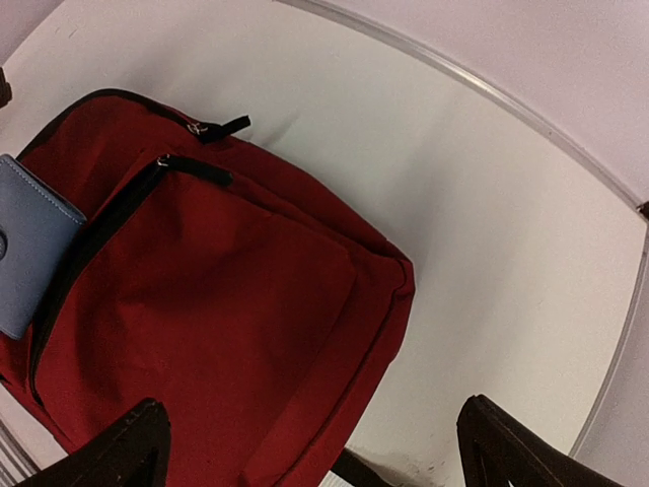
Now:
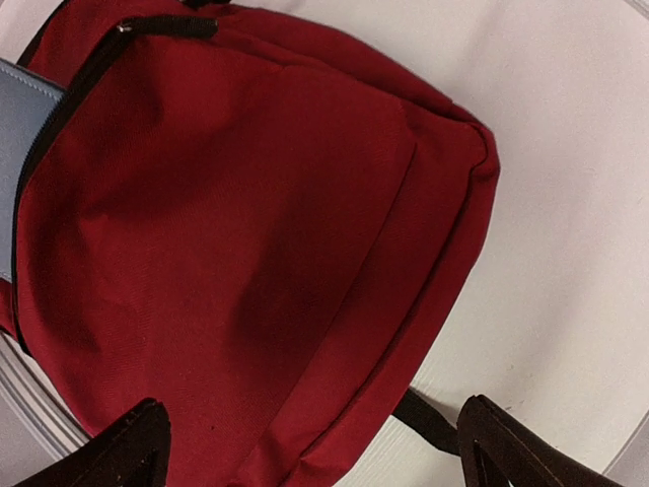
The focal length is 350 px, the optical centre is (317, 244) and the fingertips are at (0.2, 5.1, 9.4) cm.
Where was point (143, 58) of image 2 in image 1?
[173, 189]
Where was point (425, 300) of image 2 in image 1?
[359, 378]
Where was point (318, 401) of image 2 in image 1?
[282, 447]
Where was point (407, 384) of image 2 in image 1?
[346, 438]
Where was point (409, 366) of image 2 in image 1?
[347, 424]
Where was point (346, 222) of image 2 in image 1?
[308, 325]
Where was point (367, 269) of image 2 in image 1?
[320, 356]
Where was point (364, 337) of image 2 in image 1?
[317, 401]
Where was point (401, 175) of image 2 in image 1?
[345, 295]
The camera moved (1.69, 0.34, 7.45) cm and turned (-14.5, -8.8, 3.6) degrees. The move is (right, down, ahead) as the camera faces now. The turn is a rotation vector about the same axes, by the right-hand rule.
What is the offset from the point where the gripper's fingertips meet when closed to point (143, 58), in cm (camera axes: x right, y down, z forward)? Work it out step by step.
In image 1: (173, 189)
Lens distortion: too large to triangulate
Depth by eye ~ 13.4 cm
Right of the camera ~ -8.1 cm
Down from the camera ~ -8.7 cm
From the fingertips = (right, down, depth) - fingertips = (-8.1, -8.7, 13.4) - (0.2, 5.1, 9.4) = (-8.3, -13.8, 4.0) cm
Between the fingers? no
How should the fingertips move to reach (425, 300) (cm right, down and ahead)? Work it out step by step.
In image 1: (359, 378)
Lens distortion: too large to triangulate
Depth by eye ~ 15.2 cm
Right of the camera ~ 4.9 cm
Down from the camera ~ 2.5 cm
From the fingertips = (right, down, depth) - fingertips = (4.9, 2.5, 15.2) - (0.2, 5.1, 9.4) = (4.7, -2.6, 5.8) cm
Between the fingers? no
